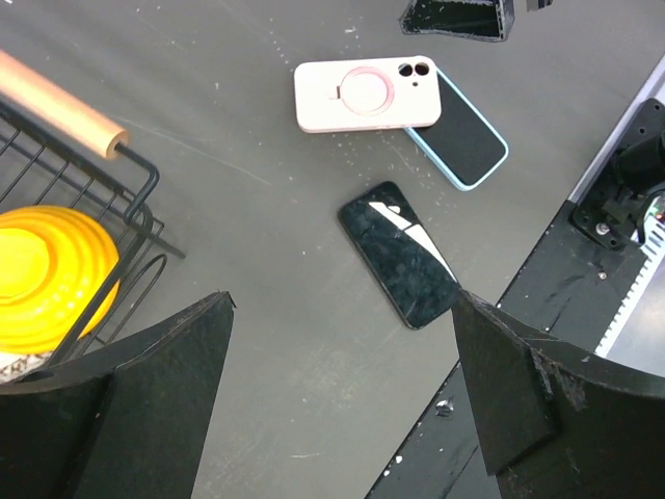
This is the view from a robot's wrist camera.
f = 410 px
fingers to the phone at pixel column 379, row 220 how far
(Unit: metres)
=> 0.275 metres
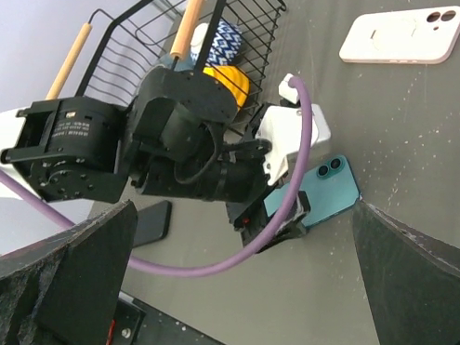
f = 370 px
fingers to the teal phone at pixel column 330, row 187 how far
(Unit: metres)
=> 0.304 metres
